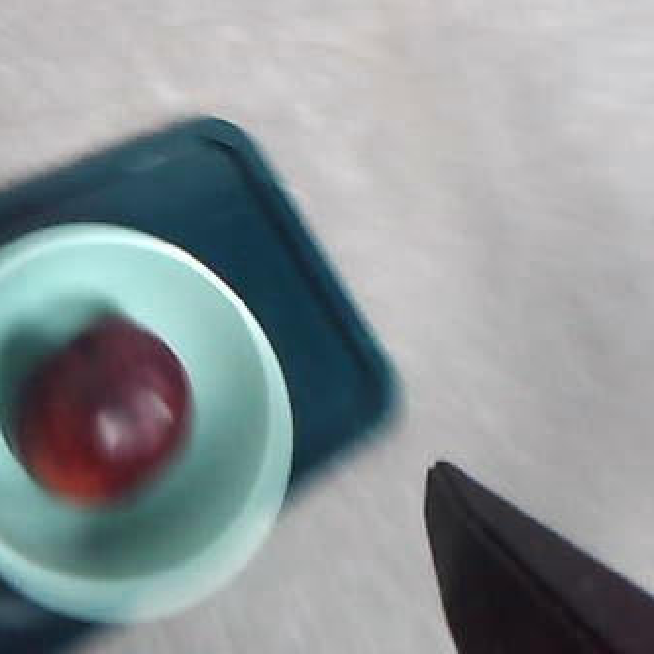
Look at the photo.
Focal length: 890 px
> the plum at (107, 409) how wide
[cm] Roughly is fine. Number only.
6
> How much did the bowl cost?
The photo can't show what the bowl cost.
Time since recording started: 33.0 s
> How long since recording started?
It has been 33.0 s since recording started.
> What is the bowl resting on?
A dark teal tray.
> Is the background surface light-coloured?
Yes, the background surface is light-coloured.
